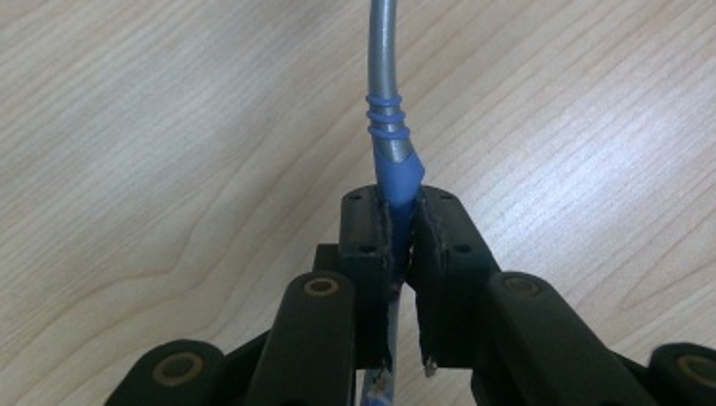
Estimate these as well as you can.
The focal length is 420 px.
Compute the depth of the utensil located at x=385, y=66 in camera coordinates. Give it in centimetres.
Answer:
8.9 cm
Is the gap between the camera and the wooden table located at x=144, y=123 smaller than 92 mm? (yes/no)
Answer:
no
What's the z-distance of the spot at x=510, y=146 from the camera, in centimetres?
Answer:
15.0 cm
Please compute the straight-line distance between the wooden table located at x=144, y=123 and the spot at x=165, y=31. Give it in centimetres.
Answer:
3.3 cm
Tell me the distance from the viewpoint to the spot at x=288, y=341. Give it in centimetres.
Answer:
6.0 cm
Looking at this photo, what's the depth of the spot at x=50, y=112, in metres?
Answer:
0.147 m
